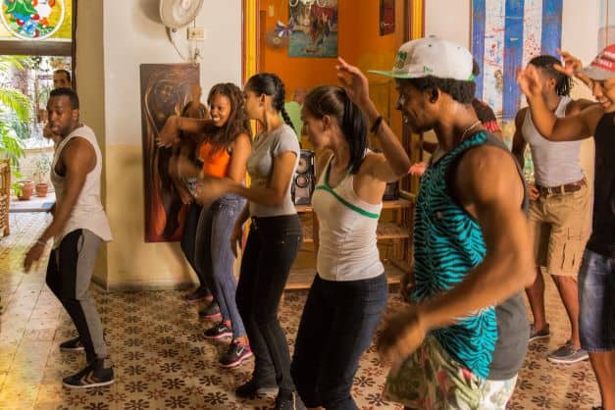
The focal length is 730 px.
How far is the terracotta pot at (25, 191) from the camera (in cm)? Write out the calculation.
Edges: (25, 180), (25, 200)
Physical size ≈ 30.1 cm
Size in pixels = 200 − 180 = 20 px
Distance from the camera = focal length × physical size / size in pixels = 730 × 30.1 / 20 = 1098.7 cm
